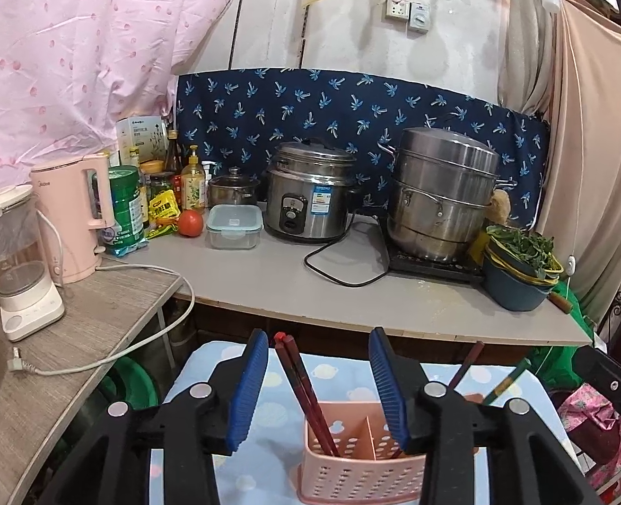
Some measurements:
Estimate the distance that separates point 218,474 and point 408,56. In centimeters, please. 129.1 cm.
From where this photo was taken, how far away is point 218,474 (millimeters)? 267 mm.
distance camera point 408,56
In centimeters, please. 88.2 cm.
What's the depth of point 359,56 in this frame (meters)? 0.910 m.
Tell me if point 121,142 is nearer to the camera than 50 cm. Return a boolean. False
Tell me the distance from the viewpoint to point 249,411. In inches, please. 3.2 in.
